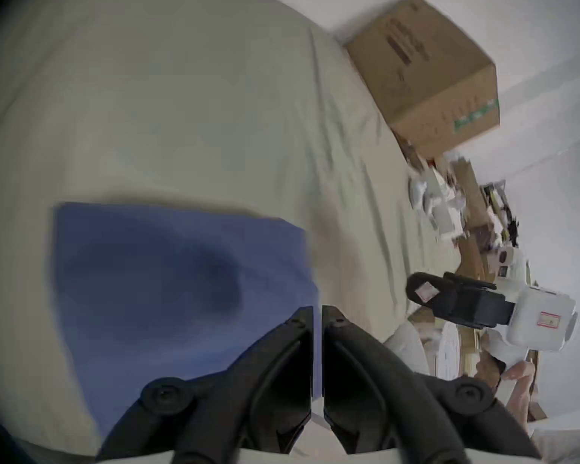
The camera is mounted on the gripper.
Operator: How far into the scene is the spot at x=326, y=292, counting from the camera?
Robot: approx. 0.255 meters
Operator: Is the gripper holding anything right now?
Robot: No, its black fingers don't appear to be holding anything.
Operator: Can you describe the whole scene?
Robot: A piece of blue fabric lies on a pale, cloth-like surface, with a black gripper reaching in from the bottom of the view. To the right, a hand is by a white and black device. Cardboard boxes and assorted clutter are in the background near a pale wall.
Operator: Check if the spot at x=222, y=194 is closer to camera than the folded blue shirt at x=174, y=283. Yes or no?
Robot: no
